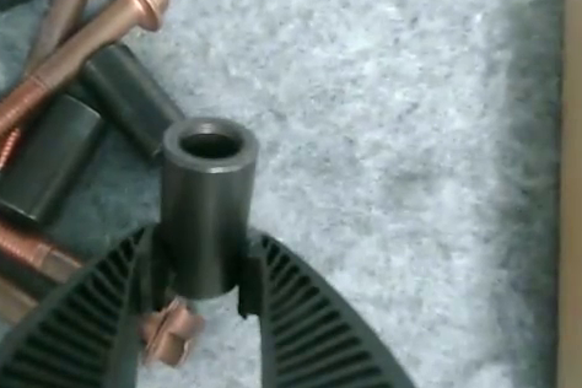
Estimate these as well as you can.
* **gripper opening for the dark sleeve at 208,194:** 2 centimeters.
* **longest side of the dark sleeve at 208,194:** 4 centimeters.
* **the dark sleeve at 208,194 depth:** 11 centimeters.
